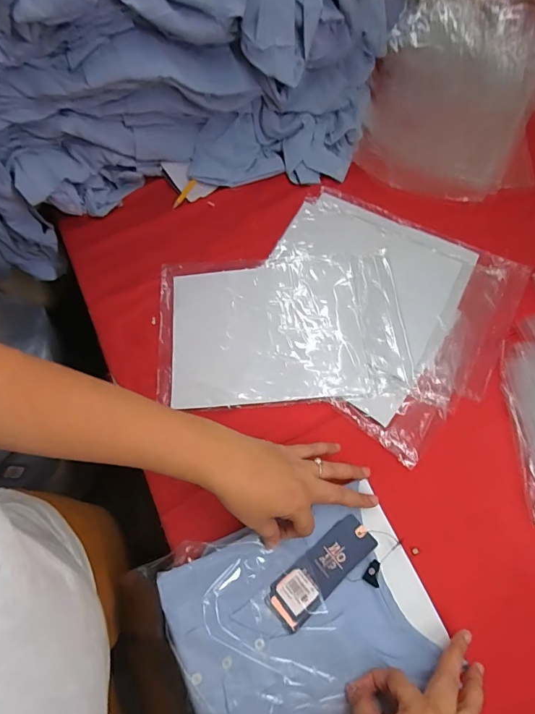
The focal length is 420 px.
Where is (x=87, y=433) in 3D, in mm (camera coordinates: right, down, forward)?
(-141, 61, 338)

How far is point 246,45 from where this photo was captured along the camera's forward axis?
58.1 cm

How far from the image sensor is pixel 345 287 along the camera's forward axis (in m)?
0.605

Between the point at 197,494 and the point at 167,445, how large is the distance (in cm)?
18.6

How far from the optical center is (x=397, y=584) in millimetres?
437

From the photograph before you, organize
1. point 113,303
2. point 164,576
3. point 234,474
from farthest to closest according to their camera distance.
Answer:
point 113,303 > point 164,576 > point 234,474

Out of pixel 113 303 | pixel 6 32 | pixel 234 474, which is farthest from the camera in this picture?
pixel 113 303

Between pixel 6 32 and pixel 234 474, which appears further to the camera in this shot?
pixel 6 32

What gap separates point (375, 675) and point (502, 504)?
0.775 ft

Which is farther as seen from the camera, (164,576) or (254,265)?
(254,265)

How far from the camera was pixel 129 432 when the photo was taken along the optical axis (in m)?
0.349

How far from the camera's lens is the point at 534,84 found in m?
0.729

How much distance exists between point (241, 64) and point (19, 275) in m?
0.591

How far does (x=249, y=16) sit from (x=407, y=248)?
36.0 centimetres

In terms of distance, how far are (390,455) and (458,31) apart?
2.512 ft

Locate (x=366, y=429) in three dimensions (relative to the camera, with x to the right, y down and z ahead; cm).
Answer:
(12.3, 9.0, 52.1)

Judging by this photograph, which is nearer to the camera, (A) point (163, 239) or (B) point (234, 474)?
(B) point (234, 474)

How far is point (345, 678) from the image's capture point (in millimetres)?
404

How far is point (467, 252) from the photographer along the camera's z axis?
62.6 cm

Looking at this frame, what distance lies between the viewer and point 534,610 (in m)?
0.471

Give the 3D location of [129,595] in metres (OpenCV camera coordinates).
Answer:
(-0.179, 0.310, 0.548)

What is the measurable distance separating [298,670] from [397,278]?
497mm

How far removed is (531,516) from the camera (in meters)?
0.467
